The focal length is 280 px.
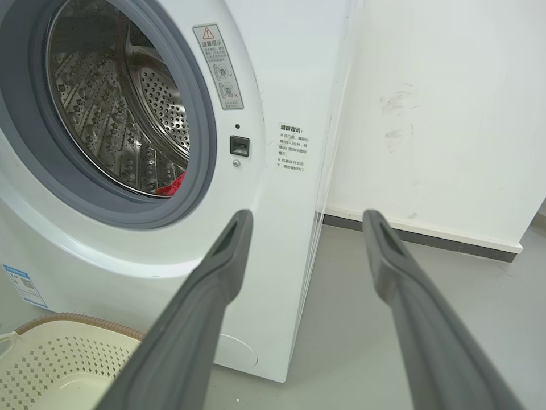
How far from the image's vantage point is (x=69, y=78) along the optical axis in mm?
550

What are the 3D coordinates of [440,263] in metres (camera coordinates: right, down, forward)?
(0.558, 0.195, 0.883)

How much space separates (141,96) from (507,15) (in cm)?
93.0

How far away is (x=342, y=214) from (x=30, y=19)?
0.89m

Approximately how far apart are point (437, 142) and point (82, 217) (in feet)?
2.84

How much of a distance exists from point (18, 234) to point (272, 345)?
0.49m

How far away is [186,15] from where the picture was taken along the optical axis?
0.916 ft

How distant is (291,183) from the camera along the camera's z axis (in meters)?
0.32

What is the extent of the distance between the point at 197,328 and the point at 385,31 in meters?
0.83

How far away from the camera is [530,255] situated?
918 mm

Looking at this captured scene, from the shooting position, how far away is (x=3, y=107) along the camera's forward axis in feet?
1.36

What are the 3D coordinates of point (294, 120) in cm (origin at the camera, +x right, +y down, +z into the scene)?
(2.2, -8.5, 27.9)

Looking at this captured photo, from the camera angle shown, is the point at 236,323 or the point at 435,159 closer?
the point at 236,323

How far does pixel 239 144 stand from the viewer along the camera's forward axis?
0.33 metres

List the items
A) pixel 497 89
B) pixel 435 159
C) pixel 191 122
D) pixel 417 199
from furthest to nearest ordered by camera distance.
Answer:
1. pixel 417 199
2. pixel 435 159
3. pixel 497 89
4. pixel 191 122

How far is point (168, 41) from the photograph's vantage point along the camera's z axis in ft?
0.97

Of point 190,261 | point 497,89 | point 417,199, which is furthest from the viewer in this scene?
point 417,199

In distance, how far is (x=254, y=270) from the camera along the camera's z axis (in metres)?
0.40

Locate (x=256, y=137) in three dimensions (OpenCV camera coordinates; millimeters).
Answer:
(-19, -76, 319)

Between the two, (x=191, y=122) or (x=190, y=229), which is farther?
(x=190, y=229)

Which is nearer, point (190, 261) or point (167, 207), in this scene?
point (167, 207)

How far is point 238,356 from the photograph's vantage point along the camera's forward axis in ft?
1.76

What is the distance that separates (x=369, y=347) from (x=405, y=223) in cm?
46.5
